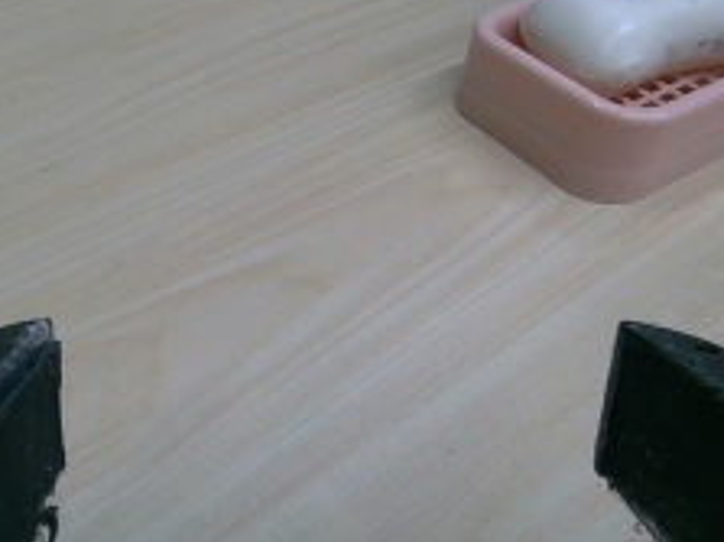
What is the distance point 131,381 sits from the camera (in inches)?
7.39

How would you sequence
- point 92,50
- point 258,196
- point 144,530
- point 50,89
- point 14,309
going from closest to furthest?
point 144,530
point 14,309
point 258,196
point 50,89
point 92,50

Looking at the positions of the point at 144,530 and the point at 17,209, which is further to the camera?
the point at 17,209

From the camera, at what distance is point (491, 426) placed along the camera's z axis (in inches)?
7.53

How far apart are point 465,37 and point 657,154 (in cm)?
11.7

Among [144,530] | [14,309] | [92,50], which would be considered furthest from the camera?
[92,50]

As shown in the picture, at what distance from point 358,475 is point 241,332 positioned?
5.5 cm

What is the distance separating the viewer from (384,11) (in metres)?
0.34

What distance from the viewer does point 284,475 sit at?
0.17 m

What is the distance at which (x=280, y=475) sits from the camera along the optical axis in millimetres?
174

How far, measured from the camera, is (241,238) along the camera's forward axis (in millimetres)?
230

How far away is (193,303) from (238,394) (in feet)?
0.12

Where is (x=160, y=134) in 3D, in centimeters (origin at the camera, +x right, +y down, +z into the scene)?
(-7.7, -5.2, 26.4)

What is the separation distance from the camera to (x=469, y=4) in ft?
1.16

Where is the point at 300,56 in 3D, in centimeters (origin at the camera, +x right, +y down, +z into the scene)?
(-2.8, -9.2, 30.8)

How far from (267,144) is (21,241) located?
9.7 centimetres

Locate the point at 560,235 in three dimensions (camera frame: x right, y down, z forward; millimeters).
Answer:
(64, -11, 245)

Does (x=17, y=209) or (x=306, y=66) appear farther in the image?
(x=306, y=66)

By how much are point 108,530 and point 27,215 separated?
119 mm

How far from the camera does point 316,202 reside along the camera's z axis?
0.24m

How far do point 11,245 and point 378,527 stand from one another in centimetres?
14.7

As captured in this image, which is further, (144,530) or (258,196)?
(258,196)

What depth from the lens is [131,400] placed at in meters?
0.18
